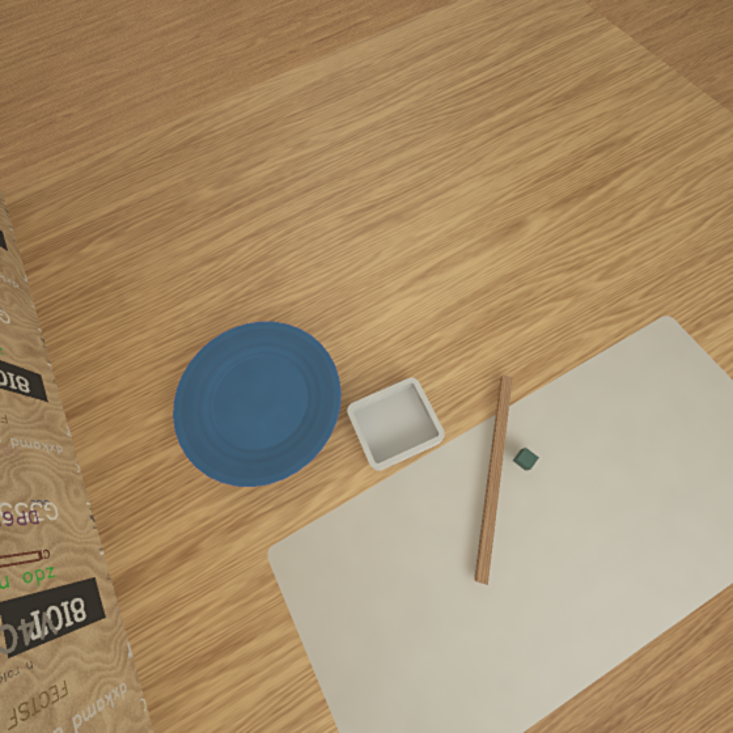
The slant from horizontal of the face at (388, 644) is 0°.
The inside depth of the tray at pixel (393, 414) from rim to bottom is 2.1 centimeters.
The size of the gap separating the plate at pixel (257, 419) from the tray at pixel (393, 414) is 1.2 centimeters.
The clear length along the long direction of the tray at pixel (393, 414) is 9.4 centimeters.
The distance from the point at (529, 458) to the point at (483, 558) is 13.8 centimeters.
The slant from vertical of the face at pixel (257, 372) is 90°.
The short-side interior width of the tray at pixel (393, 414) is 8.3 centimeters.
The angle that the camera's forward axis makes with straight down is 20°.
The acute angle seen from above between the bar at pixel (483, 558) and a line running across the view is 77°.
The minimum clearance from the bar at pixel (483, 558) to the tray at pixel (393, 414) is 6.9 centimeters.
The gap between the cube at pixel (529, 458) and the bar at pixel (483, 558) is 1.6 centimeters.
